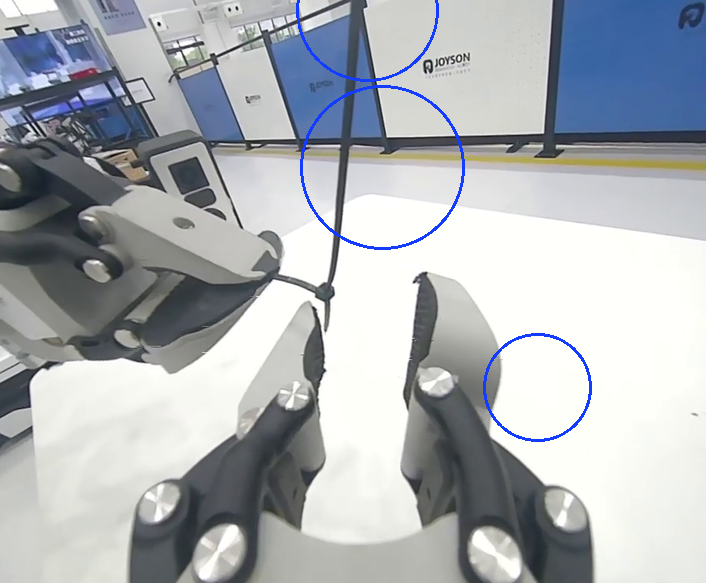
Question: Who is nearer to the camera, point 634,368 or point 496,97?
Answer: point 634,368

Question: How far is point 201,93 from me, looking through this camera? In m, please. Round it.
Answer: around 4.7m

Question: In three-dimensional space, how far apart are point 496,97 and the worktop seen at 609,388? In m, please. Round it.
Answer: around 2.5m

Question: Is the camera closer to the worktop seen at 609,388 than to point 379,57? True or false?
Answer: true

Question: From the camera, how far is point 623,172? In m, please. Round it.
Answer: around 1.7m

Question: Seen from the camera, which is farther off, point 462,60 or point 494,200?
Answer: point 462,60

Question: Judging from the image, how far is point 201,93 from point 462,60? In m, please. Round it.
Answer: around 3.6m

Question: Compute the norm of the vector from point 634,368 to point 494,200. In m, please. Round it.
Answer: around 1.8m

